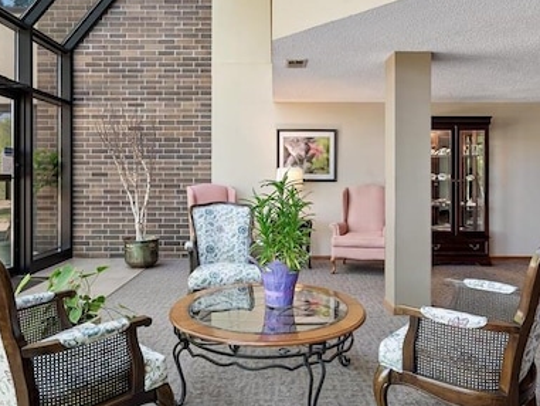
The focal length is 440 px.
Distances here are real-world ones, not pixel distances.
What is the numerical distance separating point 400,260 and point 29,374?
302cm

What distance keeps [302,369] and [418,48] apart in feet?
8.72

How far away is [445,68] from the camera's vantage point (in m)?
4.23

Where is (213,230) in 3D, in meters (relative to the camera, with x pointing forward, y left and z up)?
(4.03, 0.52, -0.25)

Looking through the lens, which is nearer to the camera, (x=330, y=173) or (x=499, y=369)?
(x=499, y=369)

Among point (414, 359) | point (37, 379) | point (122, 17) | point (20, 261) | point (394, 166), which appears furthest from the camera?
point (122, 17)

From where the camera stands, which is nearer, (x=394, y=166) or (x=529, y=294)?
(x=529, y=294)

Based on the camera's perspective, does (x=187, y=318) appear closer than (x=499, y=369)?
No

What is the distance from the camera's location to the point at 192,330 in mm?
2064

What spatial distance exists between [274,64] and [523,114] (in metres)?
4.28

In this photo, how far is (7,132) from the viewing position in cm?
514

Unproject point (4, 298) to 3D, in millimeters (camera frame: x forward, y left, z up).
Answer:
(1403, 848, -305)

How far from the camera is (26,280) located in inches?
66.2

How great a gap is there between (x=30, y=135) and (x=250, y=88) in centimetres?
298

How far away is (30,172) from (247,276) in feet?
11.2

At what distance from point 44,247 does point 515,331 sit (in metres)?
5.78

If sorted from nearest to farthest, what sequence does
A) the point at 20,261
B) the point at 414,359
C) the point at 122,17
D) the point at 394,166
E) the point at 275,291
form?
1. the point at 414,359
2. the point at 275,291
3. the point at 394,166
4. the point at 20,261
5. the point at 122,17

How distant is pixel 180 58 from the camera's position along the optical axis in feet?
21.1

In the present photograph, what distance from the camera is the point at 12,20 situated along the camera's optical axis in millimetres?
4918

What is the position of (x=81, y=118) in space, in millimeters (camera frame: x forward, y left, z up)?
(6378, 2754, 1236)

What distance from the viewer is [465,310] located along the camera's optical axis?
225 centimetres

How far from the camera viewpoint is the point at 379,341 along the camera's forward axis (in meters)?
3.21

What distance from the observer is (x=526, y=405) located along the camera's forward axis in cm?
205
